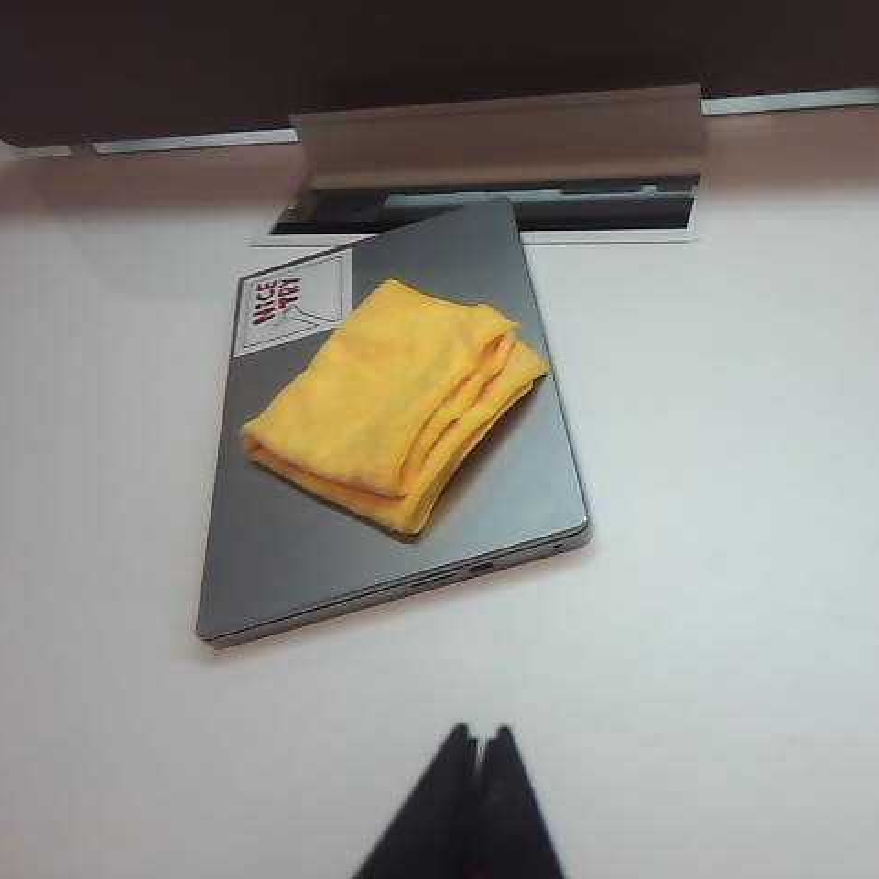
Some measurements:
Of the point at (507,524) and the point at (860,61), the point at (860,61) is higher.
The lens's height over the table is 39.3 centimeters.
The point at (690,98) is 4.8 centimeters above the table.
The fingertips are 29.9 centimeters off the table.
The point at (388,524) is 3.0 centimeters above the table.
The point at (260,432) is 4.3 centimeters above the table.
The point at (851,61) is 5.3 centimeters above the table.
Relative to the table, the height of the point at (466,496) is 2.0 centimeters.
